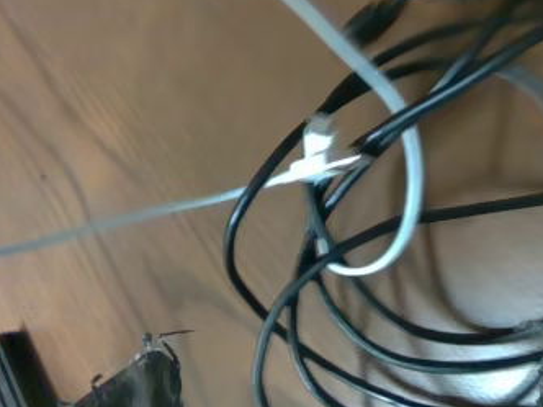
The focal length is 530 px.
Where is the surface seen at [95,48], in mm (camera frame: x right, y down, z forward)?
(-135, -121, 435)

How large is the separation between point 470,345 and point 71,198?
34.7cm

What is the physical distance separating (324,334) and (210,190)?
0.117 metres

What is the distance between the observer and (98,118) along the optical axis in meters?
0.425

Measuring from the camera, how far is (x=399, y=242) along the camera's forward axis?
0.228 meters

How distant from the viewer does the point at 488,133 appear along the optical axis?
0.205 metres

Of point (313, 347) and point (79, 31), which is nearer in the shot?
point (313, 347)

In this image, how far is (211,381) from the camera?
0.319 meters

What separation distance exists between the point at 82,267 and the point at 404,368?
0.288 metres

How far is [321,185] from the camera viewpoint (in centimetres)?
24.7

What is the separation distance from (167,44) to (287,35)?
111mm

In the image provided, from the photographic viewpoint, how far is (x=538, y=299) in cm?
18.8

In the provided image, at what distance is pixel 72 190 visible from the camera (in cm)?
44.9

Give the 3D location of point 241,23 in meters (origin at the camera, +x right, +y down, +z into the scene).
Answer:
(-0.017, -0.105, 0.316)

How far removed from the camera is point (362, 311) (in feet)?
0.803

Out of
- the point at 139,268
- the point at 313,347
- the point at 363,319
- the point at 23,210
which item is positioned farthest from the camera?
the point at 23,210

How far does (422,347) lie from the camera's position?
0.221m

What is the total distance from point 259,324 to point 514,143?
0.165 meters

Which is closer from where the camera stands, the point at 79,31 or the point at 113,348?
the point at 113,348

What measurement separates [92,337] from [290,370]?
0.201 metres

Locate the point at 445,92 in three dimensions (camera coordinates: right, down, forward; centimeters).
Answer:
(7.2, -4.6, 21.1)

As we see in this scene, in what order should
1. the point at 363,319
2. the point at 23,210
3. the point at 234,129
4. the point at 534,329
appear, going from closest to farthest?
the point at 534,329 < the point at 363,319 < the point at 234,129 < the point at 23,210

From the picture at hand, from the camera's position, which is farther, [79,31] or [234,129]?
[79,31]
